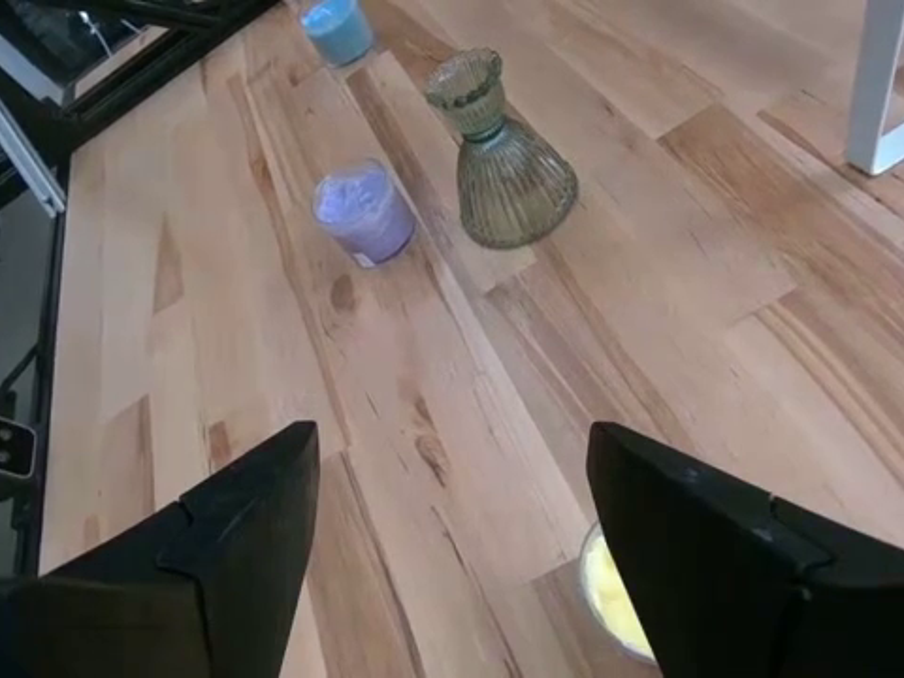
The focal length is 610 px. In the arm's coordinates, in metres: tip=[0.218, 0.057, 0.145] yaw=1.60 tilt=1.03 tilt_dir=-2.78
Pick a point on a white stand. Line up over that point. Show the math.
White stand: pixel (878, 149)
Spot straight below the gripper: (641, 601)
Offset right in the image ≈ 0.135 m
Offset up in the image ≈ 0.167 m
Image right, in the arm's axes = (cos(yaw), sin(yaw)) = (cos(1.60), sin(1.60)) = (-0.029, 1.000)
Image up, in the arm's axes = (-sin(yaw), cos(yaw)) = (-1.000, -0.029)
Move = offset right × image right + offset up × image up = 0.135 × (-0.029, 1.000) + 0.167 × (-1.000, -0.029) = (-0.171, 0.130) m
Goal = tip + move = (0.218, 0.057) + (-0.171, 0.130) = (0.047, 0.187) m
Length of the move = √((-0.171)² + 0.130²) = 0.215 m
Lined up before moving (within 0.02 m)? 0.215 ≥ 0.02, so no
